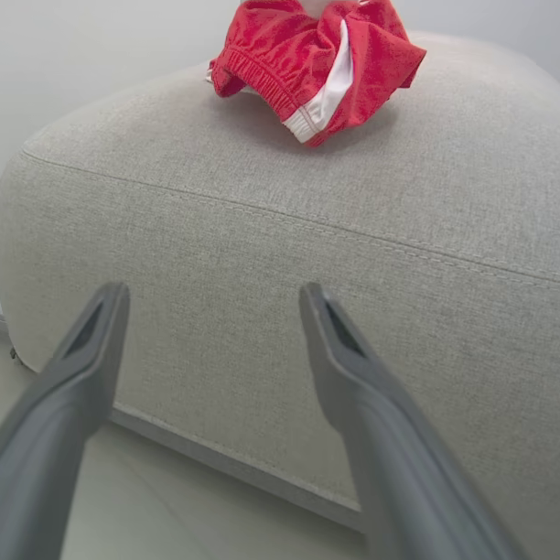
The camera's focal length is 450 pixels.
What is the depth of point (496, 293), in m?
0.246
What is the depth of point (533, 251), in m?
0.249
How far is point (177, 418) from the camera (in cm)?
38.7
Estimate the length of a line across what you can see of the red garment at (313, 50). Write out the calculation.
Actual span ≈ 12.5 cm
Edges: (240, 8), (389, 94)
Span in the image = √((389 − 240)² + (94 − 8)²) = 172 px
